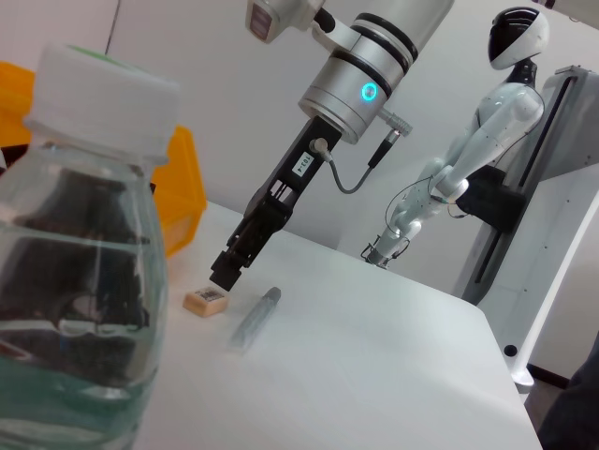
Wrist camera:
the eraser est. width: 0.034 meters
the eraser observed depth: 0.444 meters
